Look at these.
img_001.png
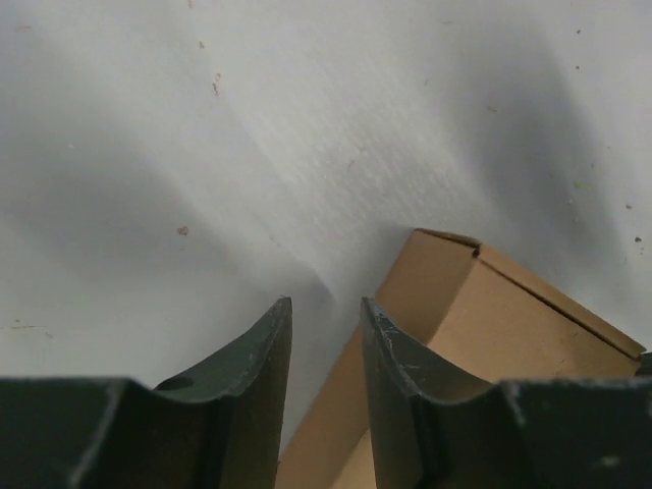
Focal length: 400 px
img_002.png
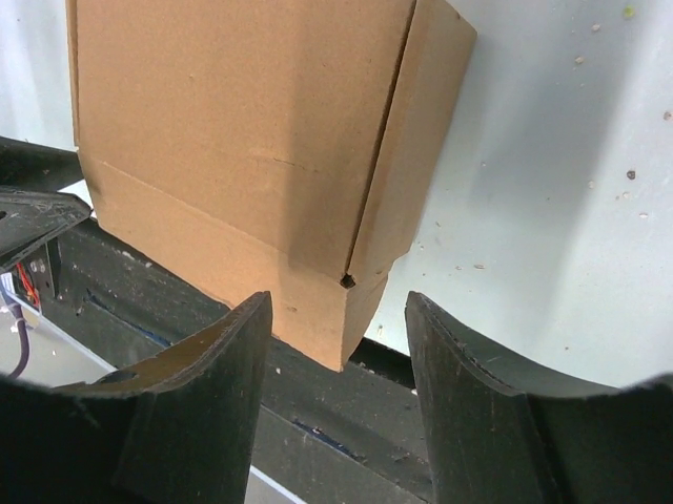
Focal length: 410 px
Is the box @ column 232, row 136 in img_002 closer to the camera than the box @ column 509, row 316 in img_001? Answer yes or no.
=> no
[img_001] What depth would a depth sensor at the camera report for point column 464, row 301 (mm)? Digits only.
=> 129
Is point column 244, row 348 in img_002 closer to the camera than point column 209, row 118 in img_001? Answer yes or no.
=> yes
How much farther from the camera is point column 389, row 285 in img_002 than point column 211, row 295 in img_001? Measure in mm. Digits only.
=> 40
